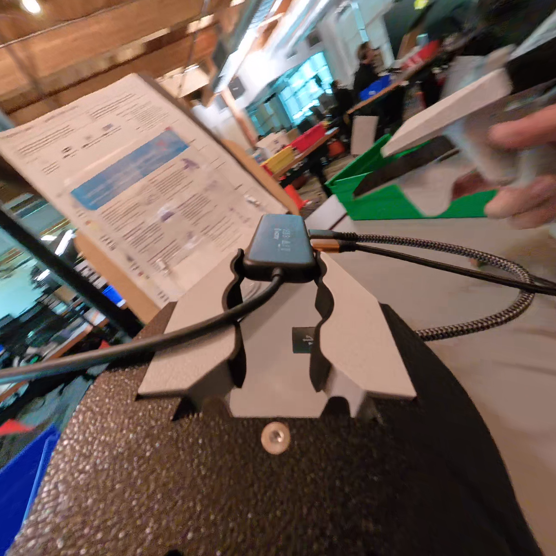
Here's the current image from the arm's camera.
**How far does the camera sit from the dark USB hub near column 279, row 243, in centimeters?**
14.1 cm

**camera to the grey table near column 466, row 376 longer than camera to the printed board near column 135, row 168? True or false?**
false

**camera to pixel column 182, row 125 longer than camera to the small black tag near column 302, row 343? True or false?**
true

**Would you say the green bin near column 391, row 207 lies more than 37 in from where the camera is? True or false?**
false

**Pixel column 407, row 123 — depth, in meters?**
0.139 m

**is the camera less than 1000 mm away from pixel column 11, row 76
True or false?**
false

